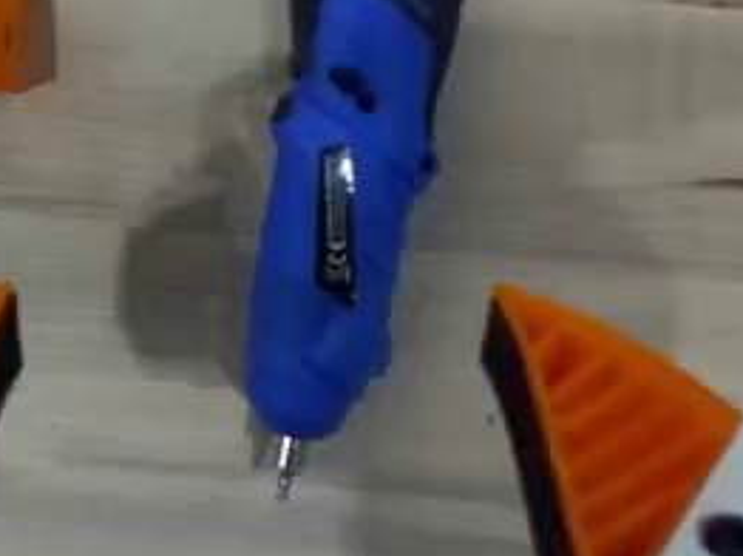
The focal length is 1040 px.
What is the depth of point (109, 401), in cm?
38.0
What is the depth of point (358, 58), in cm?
32.4
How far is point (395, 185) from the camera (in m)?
0.330
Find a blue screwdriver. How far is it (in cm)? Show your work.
Position in the image: (375, 1)
Edges: (276, 141), (436, 161)
Span in pixels = √((436 − 276)² + (161 − 141)²) = 161 px
Physical span ≈ 5.3 cm
Depth = focal length × physical span ÷ span in pixels = 1040 × 5.3 ÷ 161 = 34.2 cm
